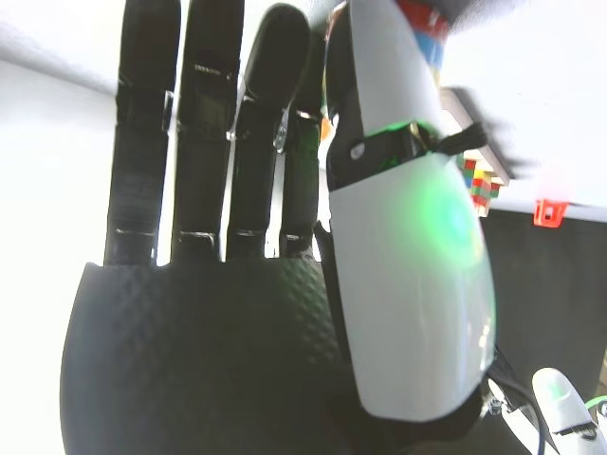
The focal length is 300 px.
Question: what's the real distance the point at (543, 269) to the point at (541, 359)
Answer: 26.1cm

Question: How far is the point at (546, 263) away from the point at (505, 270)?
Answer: 12.5cm

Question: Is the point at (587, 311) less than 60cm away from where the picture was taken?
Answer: No

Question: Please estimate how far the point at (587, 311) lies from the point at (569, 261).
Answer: 15.6cm

